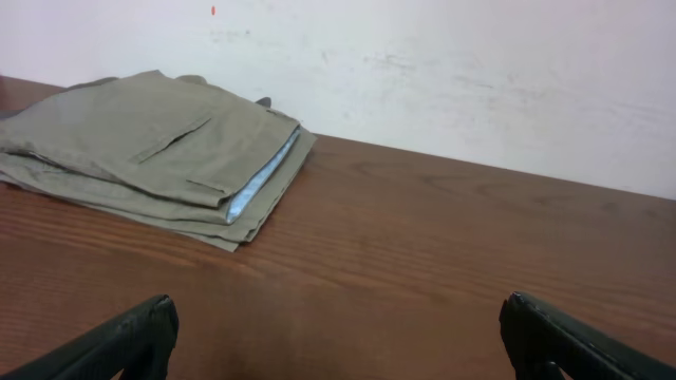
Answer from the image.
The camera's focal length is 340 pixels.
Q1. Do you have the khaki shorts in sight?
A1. yep

